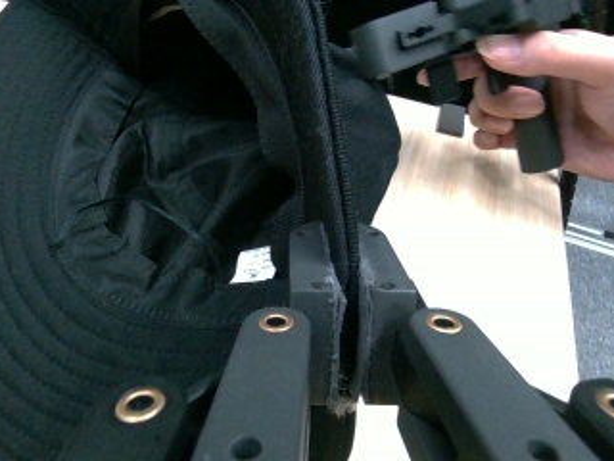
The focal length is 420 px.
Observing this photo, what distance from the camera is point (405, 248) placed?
0.248 meters

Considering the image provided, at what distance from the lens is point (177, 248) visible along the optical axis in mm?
215

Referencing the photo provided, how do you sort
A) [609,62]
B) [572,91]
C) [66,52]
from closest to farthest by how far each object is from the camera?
[609,62]
[572,91]
[66,52]

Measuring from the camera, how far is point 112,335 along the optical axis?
0.598 ft

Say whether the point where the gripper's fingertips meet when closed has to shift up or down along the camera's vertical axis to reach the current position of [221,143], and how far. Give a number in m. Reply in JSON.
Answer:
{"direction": "up", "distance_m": 0.062}

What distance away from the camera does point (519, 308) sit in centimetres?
22.6

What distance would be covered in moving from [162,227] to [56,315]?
0.214 feet

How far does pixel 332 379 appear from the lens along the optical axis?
8.4 centimetres

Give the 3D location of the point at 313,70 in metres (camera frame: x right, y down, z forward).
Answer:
(0.001, -0.033, 0.085)

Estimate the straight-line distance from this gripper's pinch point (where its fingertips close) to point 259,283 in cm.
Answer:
9.2

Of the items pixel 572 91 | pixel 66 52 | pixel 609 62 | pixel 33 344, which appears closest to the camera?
pixel 33 344

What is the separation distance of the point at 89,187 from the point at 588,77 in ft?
0.910

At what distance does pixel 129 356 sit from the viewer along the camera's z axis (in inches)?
6.90

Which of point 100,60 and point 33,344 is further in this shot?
point 100,60

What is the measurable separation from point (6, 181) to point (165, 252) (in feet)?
0.332

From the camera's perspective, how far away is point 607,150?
247 millimetres

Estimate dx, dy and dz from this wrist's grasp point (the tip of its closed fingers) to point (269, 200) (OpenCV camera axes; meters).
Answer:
(-0.028, -0.024, 0.115)

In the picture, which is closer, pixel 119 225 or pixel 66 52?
pixel 119 225

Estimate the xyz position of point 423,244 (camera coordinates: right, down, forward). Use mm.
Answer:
(69, 9, 251)

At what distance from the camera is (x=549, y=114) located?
0.813 feet

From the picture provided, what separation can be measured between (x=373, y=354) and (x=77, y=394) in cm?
13.9

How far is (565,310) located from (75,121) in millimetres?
308

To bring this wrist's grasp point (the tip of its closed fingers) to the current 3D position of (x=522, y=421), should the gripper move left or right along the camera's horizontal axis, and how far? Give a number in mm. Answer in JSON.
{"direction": "right", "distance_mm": 19}

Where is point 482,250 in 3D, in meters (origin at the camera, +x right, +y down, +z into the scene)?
(0.106, 0.012, 0.253)

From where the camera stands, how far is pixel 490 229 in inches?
10.46

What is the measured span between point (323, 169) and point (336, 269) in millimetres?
22
